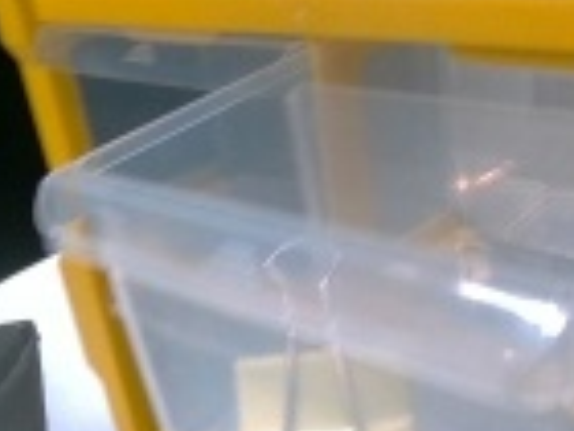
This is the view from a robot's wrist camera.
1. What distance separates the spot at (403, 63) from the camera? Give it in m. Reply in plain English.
The estimated depth of the spot at (403, 63) from the camera is 0.234 m.
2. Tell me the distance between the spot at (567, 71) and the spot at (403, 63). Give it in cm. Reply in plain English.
From the spot at (567, 71) to the spot at (403, 63) it is 4.9 cm.
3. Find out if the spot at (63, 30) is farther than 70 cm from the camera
No
